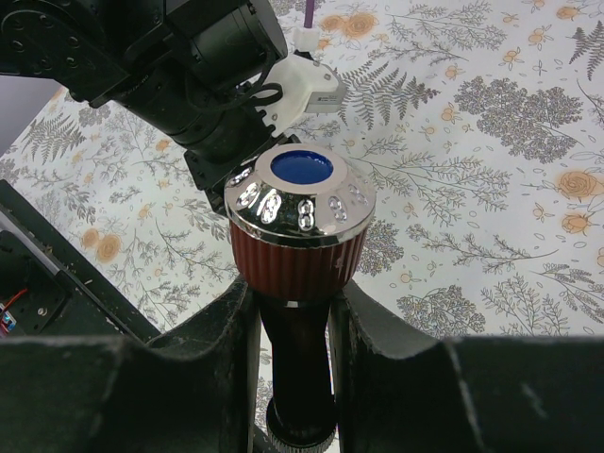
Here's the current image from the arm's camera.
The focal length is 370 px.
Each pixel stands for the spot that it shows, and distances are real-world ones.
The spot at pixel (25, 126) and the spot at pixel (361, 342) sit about 86.3 cm from each other.
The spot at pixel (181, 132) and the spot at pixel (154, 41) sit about 7.5 cm from each other.
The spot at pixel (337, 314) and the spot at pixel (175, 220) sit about 41.1 cm from each other.
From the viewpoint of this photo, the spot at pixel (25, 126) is 70.7 cm away.
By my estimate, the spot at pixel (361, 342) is 7.3 cm from the camera.
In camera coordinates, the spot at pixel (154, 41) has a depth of 21.3 cm.
